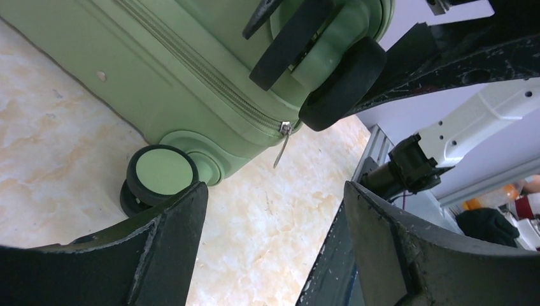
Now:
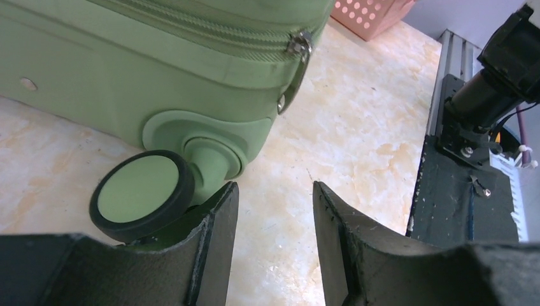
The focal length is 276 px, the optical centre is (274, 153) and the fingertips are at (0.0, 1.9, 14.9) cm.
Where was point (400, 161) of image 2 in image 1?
[325, 206]
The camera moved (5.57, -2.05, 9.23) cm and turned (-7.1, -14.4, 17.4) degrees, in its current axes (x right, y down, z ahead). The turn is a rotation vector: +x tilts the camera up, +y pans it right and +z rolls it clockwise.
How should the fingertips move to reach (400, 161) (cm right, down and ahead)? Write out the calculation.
Same point in image 1: (325, 206)
Lens distortion: small
With the camera's turn undone = (325, 206) rotated by (7.1, 14.4, -17.4) degrees = (410, 145)
Shift in y = 145 − 161 = -16 px
Pixels from centre = 145 − 153 = -8 px
Depth = (focal length × move down − pixels from centre × move ahead) / shift = (276 × (-2.05) − (-8) × 9.23) / (-16) = (-565.8 − (-73.84)) / (-16) = -491.96 / (-16) = 30.7 cm
Right of the camera ≈ 14.2 cm
Down from the camera ≈ 1.0 cm
From the fingertips = (right, down, depth) − fingertips = (14.2, 1.0, 30.7) − (0.0, 1.9, 14.9) = (14.2, -0.9, 15.8) cm
Between the fingers? no
